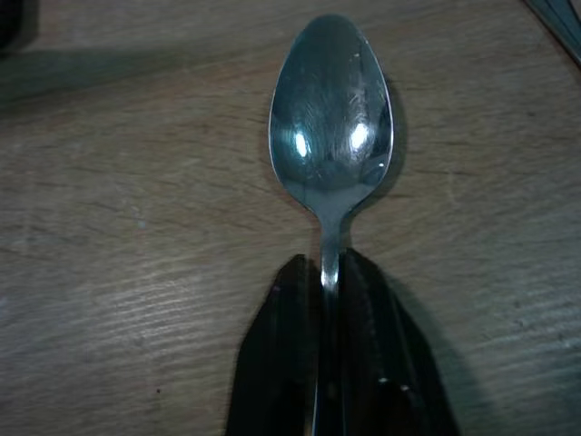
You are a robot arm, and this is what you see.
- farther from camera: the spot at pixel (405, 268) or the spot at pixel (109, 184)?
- The spot at pixel (109, 184), by depth.
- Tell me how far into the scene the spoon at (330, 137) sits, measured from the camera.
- That's 4.4 inches.
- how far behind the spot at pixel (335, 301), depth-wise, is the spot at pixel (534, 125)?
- Around 1.0 inches, I think.
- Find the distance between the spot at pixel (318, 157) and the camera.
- Close to 4.4 inches.
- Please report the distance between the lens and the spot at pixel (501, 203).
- The spot at pixel (501, 203) sits about 4.4 inches away.
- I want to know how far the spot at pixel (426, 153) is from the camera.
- Its depth is about 4.8 inches.
